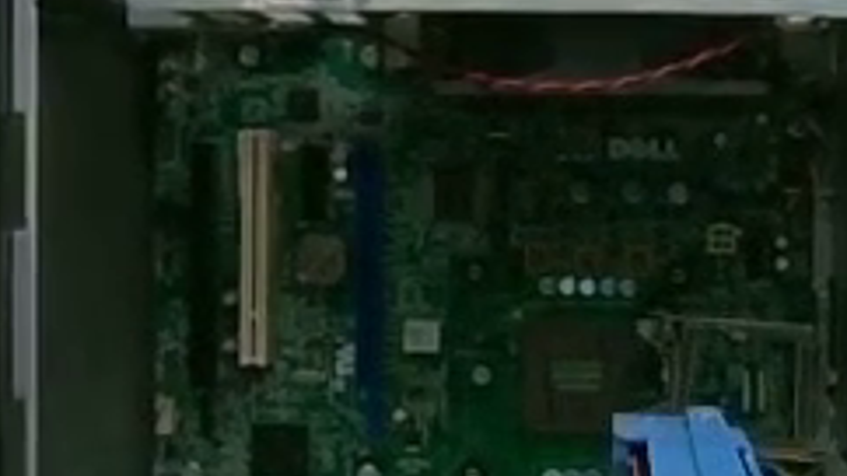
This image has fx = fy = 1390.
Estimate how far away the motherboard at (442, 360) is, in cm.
51.2
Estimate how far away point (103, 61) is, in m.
0.442
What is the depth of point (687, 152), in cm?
50.6
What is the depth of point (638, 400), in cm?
50.8
